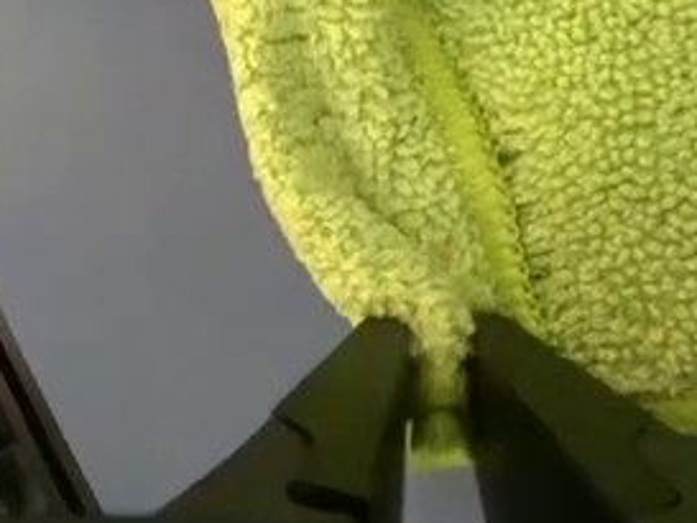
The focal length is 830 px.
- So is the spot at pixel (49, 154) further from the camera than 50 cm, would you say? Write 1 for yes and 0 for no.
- 0
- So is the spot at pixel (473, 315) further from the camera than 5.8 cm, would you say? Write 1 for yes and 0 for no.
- 1
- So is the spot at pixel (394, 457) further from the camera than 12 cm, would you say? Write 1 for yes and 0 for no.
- 0
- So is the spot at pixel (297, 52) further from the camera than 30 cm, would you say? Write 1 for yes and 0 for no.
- 0
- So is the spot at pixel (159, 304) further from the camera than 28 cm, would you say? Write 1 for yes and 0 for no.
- 0
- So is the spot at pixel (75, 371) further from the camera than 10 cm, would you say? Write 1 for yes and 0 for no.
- 1
